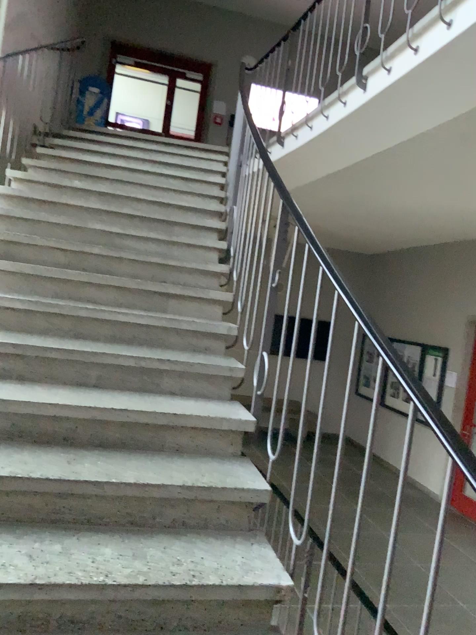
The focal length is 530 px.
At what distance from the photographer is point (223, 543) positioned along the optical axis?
5.52 feet

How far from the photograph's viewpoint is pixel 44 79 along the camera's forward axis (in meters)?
4.44

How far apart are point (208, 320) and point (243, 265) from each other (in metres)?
0.37

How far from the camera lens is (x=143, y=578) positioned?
144 cm

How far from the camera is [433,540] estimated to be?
1065 mm

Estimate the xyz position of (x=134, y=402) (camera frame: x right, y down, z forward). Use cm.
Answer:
(-40, 36, 208)

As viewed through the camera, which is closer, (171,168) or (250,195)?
(250,195)

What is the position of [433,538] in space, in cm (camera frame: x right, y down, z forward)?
(40, 46, 107)

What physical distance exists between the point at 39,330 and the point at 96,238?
1077 mm

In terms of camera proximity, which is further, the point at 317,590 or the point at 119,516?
the point at 317,590

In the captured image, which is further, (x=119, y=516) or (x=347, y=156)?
(x=347, y=156)

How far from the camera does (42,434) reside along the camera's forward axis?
6.32 ft

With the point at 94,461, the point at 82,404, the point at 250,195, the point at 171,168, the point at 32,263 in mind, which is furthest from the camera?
the point at 171,168

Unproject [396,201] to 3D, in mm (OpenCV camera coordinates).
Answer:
(1485, -1020, 4934)

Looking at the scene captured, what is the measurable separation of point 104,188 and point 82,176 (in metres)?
0.29

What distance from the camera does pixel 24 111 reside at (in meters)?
4.20

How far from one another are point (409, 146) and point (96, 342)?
2.52 metres

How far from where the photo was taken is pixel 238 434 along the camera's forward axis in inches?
82.5

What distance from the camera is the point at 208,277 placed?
124 inches

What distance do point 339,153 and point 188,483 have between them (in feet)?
10.3

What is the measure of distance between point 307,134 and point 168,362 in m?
2.60

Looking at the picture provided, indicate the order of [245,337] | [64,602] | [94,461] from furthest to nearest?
[245,337], [94,461], [64,602]

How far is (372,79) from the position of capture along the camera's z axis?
129 inches
